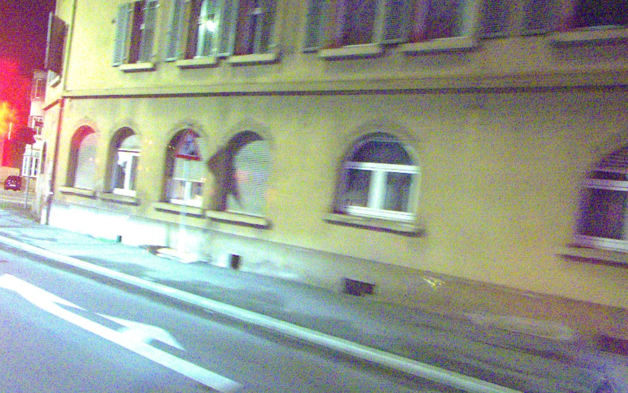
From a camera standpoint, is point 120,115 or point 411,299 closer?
point 411,299

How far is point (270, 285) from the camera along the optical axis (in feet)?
25.6

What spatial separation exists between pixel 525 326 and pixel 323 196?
407cm

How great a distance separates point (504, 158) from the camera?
6.91 meters

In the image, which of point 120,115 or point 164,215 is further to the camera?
point 120,115

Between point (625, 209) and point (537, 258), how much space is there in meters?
1.48

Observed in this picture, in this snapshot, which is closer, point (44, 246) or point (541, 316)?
point (541, 316)

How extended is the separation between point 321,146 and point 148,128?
506 centimetres

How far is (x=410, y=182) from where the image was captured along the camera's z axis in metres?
8.12

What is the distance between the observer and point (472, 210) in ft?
23.2

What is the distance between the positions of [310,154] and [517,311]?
15.0ft

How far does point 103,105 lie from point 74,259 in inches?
212

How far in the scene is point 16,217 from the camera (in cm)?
1467

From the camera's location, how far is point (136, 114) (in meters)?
11.1

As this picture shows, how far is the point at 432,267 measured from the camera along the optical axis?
7261 millimetres

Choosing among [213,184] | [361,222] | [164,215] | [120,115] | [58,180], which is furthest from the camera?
[58,180]

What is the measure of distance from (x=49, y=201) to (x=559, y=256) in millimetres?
13327

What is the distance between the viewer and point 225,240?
932cm

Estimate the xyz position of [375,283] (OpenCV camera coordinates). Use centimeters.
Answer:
(112, 155, 766)

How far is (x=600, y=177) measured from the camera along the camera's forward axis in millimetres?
6782

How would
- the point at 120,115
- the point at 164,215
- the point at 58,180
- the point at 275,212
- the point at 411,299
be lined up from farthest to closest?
the point at 58,180 → the point at 120,115 → the point at 164,215 → the point at 275,212 → the point at 411,299

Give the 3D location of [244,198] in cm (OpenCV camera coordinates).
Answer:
(-159, 4, 947)

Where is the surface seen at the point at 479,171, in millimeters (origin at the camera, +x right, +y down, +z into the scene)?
(2737, -393, 7047)
